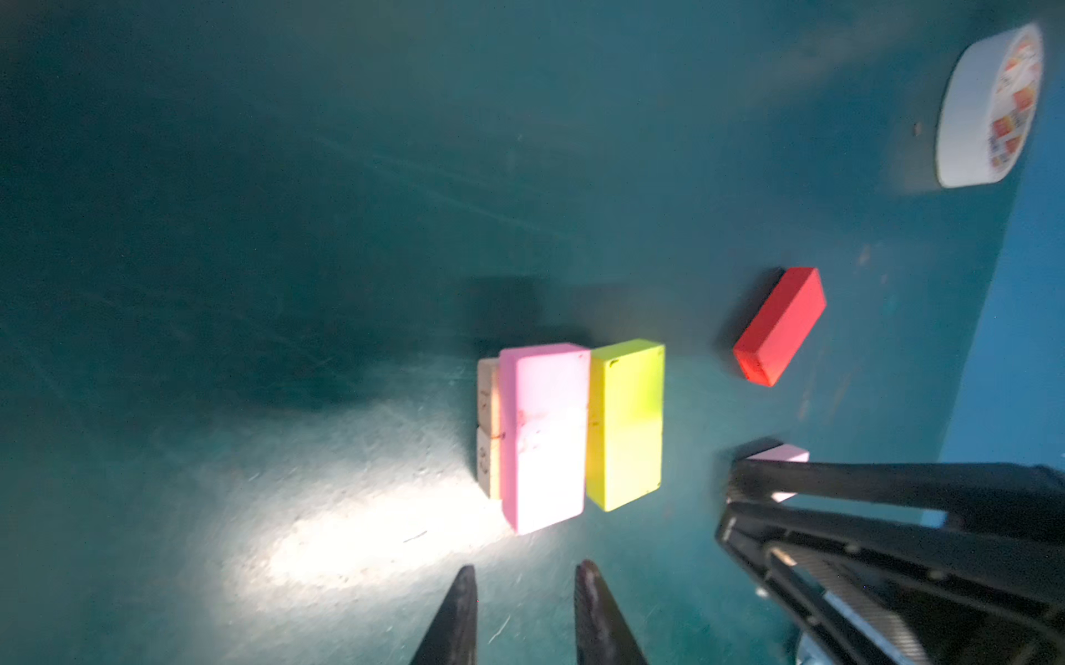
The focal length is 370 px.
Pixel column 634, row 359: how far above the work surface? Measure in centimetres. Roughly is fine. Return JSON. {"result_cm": 3}
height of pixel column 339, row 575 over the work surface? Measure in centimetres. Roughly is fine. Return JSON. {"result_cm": 0}
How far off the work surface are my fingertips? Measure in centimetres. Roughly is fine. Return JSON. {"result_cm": 6}
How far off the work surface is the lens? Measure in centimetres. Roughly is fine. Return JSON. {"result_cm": 13}
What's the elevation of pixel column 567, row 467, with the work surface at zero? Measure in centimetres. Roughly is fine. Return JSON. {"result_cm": 3}
